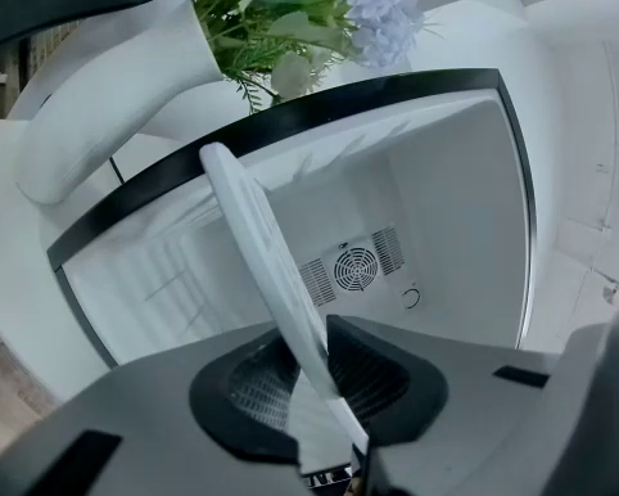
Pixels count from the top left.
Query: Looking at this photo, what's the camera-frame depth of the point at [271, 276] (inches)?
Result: Depth: 3.1 inches.
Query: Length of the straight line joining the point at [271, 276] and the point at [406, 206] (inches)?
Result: That's roughly 11.8 inches.
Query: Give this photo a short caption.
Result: Gripper holding a white panel by an open compartment
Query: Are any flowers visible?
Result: Yes, there are flowers at the top of the photo.
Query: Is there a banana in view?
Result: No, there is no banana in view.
